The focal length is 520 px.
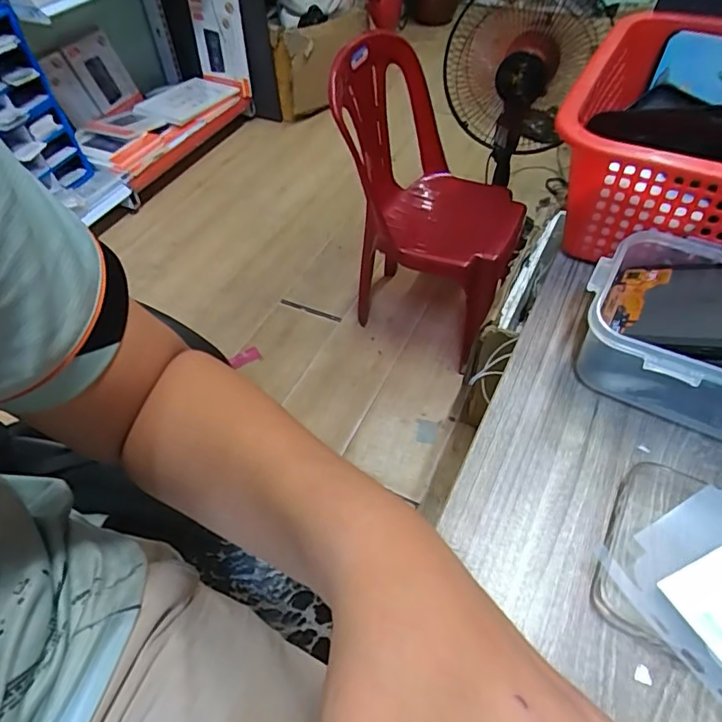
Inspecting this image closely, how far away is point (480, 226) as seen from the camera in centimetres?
116.2

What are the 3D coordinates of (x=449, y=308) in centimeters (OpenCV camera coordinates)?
(21.9, -13.1, 128.0)

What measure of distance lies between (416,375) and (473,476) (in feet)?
3.28

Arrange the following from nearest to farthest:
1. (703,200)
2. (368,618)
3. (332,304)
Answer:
(368,618) → (703,200) → (332,304)

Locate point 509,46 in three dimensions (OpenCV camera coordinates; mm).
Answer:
(302, -642, 1052)

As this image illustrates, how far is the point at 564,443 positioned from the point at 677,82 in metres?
0.29

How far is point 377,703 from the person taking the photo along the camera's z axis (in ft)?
0.48

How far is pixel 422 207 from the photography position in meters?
1.19

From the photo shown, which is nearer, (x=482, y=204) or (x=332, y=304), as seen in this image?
(x=482, y=204)

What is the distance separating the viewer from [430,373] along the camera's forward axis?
1.25 m

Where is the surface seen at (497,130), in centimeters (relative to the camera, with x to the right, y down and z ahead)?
(31.3, -52.8, 118.2)

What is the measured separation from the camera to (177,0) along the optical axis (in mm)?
1916

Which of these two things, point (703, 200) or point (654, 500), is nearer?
point (654, 500)

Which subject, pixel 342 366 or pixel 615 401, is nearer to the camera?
pixel 615 401

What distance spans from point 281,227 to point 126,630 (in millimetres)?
1406

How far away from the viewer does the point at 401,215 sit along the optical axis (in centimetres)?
118.8

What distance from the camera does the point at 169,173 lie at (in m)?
1.69

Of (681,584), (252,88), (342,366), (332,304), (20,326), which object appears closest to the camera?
(681,584)

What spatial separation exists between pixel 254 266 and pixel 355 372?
0.48 meters

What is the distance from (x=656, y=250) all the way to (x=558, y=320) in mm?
69

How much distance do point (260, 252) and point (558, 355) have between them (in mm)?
1356

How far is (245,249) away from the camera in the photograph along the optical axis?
154.7 cm

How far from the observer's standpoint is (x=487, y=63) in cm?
108.4
